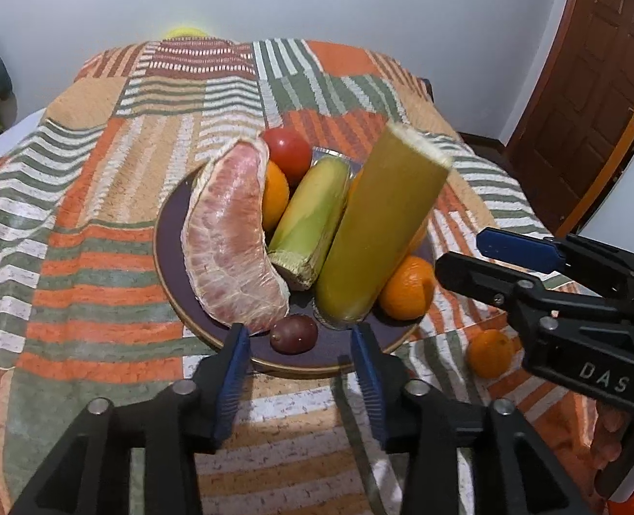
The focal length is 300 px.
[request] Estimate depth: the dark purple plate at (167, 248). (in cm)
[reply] The camera is 16 centimeters from the dark purple plate at (167, 248).
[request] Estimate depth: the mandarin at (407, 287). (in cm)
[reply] The camera is 16 centimeters from the mandarin at (407, 287).
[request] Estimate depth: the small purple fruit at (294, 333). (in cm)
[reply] The camera is 15 centimeters from the small purple fruit at (294, 333).
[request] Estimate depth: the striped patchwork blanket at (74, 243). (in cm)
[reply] The camera is 16 centimeters from the striped patchwork blanket at (74, 243).
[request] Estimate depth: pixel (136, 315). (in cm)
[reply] The camera is 15 centimeters from pixel (136, 315).
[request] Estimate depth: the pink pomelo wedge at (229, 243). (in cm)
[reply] The camera is 14 centimeters from the pink pomelo wedge at (229, 243).
